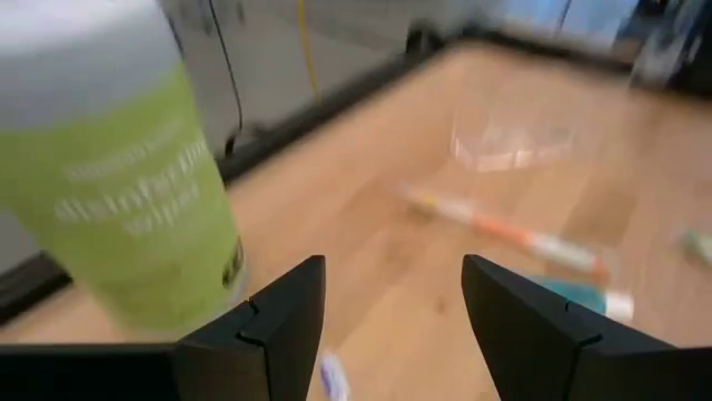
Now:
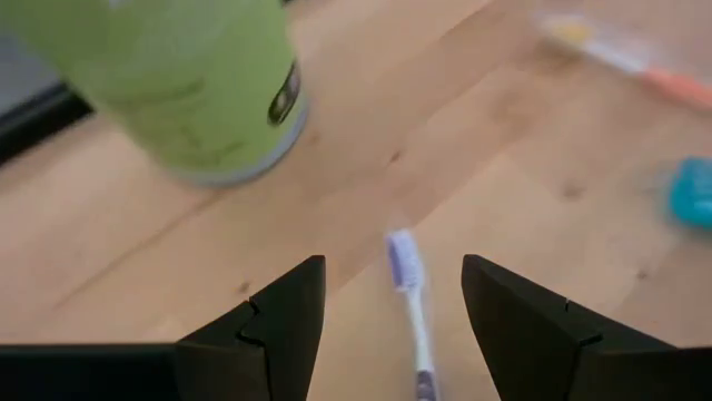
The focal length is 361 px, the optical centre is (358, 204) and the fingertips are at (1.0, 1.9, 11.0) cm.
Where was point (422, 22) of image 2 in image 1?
[326, 200]
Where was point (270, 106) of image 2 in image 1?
[225, 273]
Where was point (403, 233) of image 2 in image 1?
[329, 355]
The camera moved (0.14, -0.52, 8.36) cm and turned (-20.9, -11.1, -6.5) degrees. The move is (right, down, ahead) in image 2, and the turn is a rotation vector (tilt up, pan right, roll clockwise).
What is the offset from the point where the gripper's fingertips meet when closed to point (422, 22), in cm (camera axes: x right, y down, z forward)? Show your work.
Match in image 1: (326, 200)
Lens distortion: small
Corrected for the turn = (326, 200) rotated by (20.9, 11.1, 6.5) degrees = (406, 61)
Disparity in y = 61 - 22 = 39 px
Pixels from centre = 61 - 204 = -143 px
Depth = (focal length * move down - pixels from centre * move ahead) / disparity = (361 * (-0.52) - (-143) * 8.36) / 39 = (-187.72 - (-1195.48)) / 39 = 1007.76 / 39 = 25.8 cm
Right of the camera = (x - centre x) * depth / focal length = (422 - 358) * 25.8 / 361 = 4.6 cm
Down from the camera = (y - centre y) * depth / focal length = (22 - 204) * 25.8 / 361 = -13.0 cm
From the fingertips = (right, down, depth) - fingertips = (4.6, -13.0, 25.8) - (1.0, 1.9, 11.0) = (3.6, -14.9, 14.8) cm
Between the fingers? no
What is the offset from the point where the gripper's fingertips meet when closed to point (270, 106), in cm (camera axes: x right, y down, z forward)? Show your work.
Match in image 1: (225, 273)
Lens distortion: small
Corrected for the turn = (225, 273) rotated by (20.9, 11.1, 6.5) degrees = (301, 129)
Disparity in x = 301 - 270 = 31 px
Pixels from centre = 301 - 358 = -57 px
Depth = (focal length * move right - pixels from centre * move ahead) / disparity = (361 * 0.14 - (-57) * 8.36) / 31 = (50.54 - (-476.52)) / 31 = 527.06 / 31 = 17.0 cm
Right of the camera = (x - centre x) * depth / focal length = (270 - 358) * 17.0 / 361 = -4.1 cm
Down from the camera = (y - centre y) * depth / focal length = (106 - 204) * 17.0 / 361 = -4.6 cm
From the fingertips = (right, down, depth) - fingertips = (-4.1, -4.6, 17.0) - (1.0, 1.9, 11.0) = (-5.1, -6.5, 6.0) cm
Between the fingers? no
